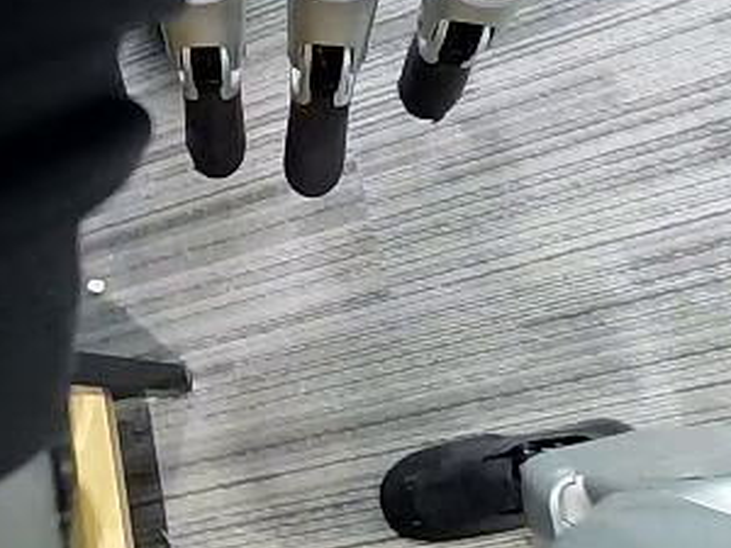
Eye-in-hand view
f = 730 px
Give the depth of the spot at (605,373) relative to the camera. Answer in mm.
537mm
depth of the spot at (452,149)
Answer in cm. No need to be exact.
57cm
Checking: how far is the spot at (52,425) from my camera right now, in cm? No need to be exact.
6cm
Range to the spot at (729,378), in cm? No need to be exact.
52cm
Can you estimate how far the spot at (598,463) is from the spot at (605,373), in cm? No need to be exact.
20cm
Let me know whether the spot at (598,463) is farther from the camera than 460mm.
nope
